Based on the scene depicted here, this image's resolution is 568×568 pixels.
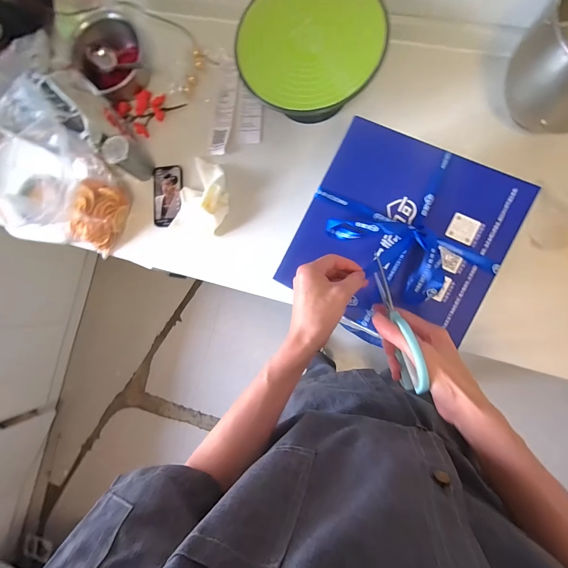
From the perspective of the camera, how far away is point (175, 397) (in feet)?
4.896

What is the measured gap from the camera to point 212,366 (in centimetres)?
145.1

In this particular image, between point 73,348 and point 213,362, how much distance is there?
0.841m

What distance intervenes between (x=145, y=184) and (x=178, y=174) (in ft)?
0.351

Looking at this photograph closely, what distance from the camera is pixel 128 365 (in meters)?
1.665

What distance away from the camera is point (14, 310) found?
1.234 meters

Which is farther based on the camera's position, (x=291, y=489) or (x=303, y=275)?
(x=303, y=275)

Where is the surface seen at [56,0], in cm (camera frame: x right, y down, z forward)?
(-57.2, -71.2, 73.4)

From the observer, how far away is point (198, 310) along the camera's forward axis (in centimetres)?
146.2

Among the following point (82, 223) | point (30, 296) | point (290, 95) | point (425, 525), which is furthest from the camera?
point (30, 296)

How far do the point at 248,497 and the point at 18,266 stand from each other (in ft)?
4.806

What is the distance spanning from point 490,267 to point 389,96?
0.434m

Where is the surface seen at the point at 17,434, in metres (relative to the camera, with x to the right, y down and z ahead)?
(-1.200, 0.679, 1.314)

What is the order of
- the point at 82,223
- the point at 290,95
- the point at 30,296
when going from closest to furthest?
the point at 290,95, the point at 82,223, the point at 30,296

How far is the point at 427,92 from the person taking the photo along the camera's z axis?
23.94 inches

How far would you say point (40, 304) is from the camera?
1.350m

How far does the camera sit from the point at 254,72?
0.554m

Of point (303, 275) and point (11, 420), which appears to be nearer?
point (303, 275)

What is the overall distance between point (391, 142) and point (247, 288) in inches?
17.45

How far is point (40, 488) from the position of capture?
1533mm

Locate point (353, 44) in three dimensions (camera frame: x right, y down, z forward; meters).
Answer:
(0.127, -0.439, 0.535)

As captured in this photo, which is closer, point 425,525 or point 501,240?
point 425,525

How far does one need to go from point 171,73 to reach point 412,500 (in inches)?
35.85
